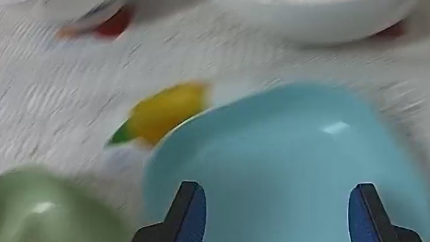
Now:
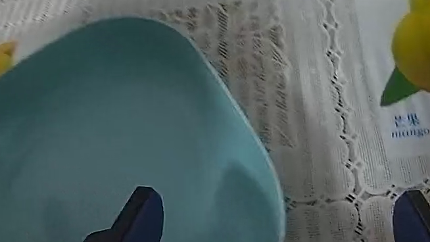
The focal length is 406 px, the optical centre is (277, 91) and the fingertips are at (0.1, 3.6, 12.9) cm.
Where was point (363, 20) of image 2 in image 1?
out of view
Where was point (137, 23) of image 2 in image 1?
[332, 89]
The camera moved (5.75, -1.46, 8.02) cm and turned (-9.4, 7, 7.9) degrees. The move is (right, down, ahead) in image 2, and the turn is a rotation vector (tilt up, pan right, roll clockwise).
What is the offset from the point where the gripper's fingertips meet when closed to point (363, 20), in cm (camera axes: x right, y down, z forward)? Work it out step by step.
In image 1: out of view, so can't triangulate
Depth by eye ≈ 18.5 cm
Right of the camera = (x − centre x) × depth / focal length = (363 − 277) × 18.5 / 406 = 3.9 cm
Down from the camera = (y − centre y) × depth / focal length = (20 − 91) × 18.5 / 406 = -3.2 cm
Offset = (right, down, depth) − fingertips = (3.9, -3.2, 18.5) − (0.1, 3.6, 12.9) = (3.8, -6.8, 5.6) cm
Would closing now pinch that exact spot? no
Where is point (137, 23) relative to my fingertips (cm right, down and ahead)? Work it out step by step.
In image 1: (332, 89)
Lens distortion: small
Corrected for the turn = (332, 89) rotated by (9.4, -7, -7.9) degrees = (277, 18)
Shift in x = 277 − 137 = 140 px
Pixels from centre = 277 − 277 = 0 px
Depth = (focal length × move right − pixels from centre × move ahead) / shift = (406 × 5.75 − 0 × 8.02) / 140 = (2334.5 − 0) / 140 = 2334.5 / 140 = 16.7 cm
Right of the camera ≈ -6.0 cm
Down from the camera ≈ -2.9 cm
Offset = (right, down, depth) − fingertips = (-6.0, -2.9, 16.7) − (0.1, 3.6, 12.9) = (-6.1, -6.5, 3.8) cm
Would closing now pinch that exact spot? no
